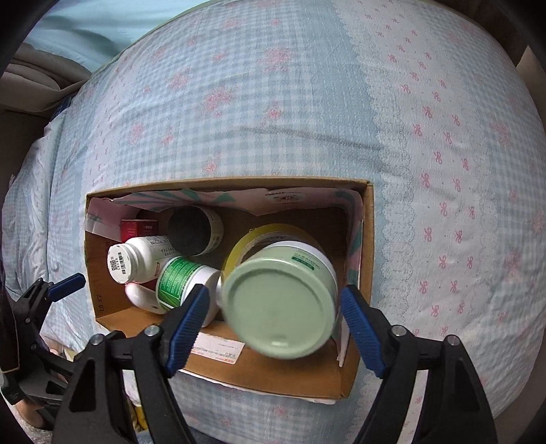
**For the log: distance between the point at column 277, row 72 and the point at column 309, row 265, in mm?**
Around 246 millimetres.

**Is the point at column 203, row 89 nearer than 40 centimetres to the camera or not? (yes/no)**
yes

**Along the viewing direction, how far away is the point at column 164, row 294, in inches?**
7.4 inches from the camera.

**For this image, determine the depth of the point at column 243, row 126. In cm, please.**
22.6 centimetres or so.

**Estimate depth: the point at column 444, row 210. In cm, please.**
Somewhere near 17.6 centimetres.

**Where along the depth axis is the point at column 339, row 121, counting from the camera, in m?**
Estimated at 0.199 metres.

